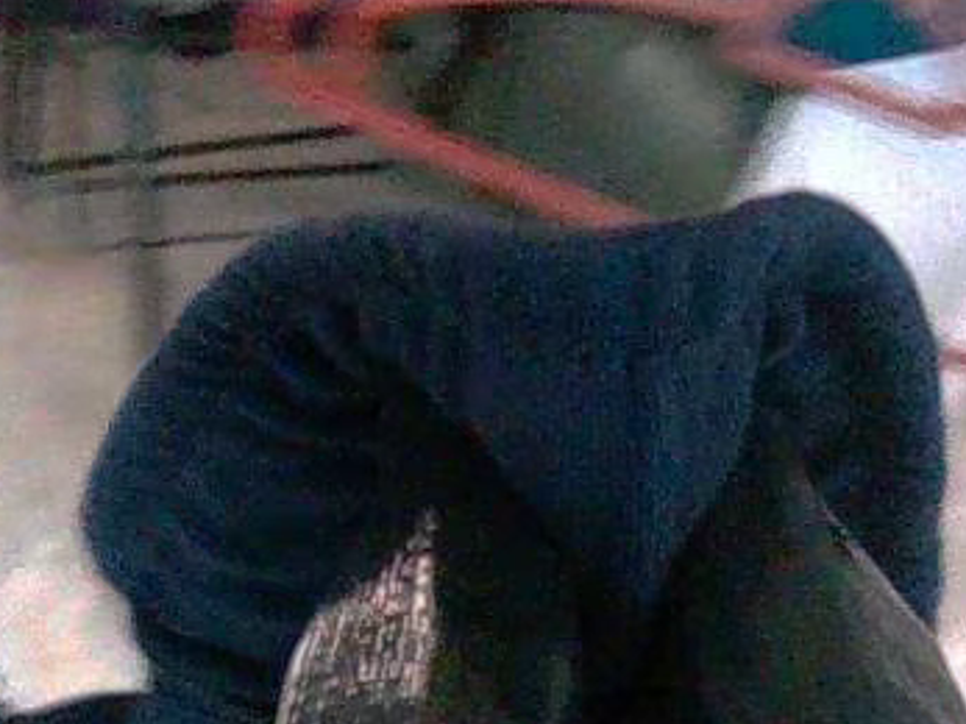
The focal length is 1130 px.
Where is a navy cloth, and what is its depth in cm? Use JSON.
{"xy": [608, 360], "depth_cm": 6.8}
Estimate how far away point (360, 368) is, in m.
0.085
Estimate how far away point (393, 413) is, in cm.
7.9
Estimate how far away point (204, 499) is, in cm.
9.6
